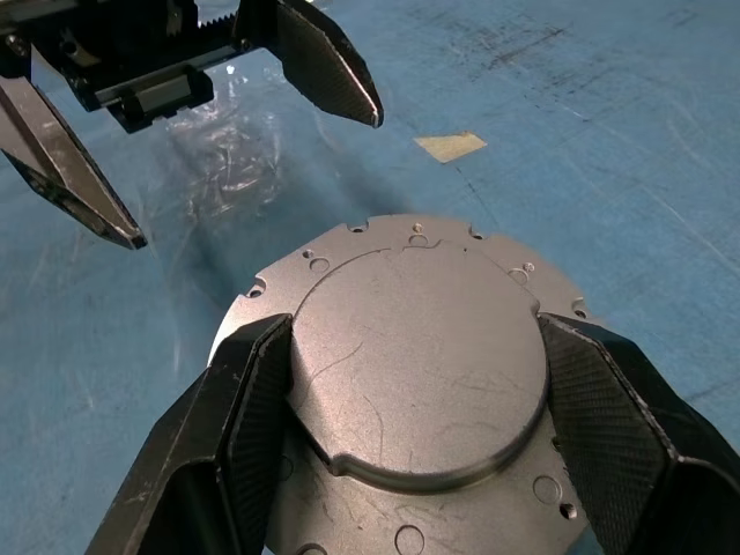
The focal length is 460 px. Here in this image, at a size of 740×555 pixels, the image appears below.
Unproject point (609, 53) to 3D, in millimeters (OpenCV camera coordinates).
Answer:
(132, -123, 243)

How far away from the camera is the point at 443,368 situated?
9.1 cm

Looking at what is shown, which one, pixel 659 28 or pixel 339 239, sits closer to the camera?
pixel 339 239

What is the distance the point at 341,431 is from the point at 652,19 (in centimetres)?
29.8

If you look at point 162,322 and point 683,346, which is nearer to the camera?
point 683,346

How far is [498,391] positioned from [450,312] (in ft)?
0.07

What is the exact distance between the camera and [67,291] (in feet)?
0.71

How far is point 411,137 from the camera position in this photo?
235mm

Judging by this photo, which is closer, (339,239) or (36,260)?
(339,239)

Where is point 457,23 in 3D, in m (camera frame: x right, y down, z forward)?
(0.062, -0.173, 0.304)

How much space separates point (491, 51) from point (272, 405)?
10.42 inches

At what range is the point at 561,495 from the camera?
8.1 centimetres

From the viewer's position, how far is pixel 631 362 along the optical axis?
7.4 cm

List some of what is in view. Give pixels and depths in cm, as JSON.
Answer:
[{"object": "lid", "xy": [416, 348], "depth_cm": 9.4}]

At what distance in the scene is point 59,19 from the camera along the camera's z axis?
0.422 feet

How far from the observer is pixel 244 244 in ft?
0.69

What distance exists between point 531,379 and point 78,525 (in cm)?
14.6

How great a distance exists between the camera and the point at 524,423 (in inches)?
3.30
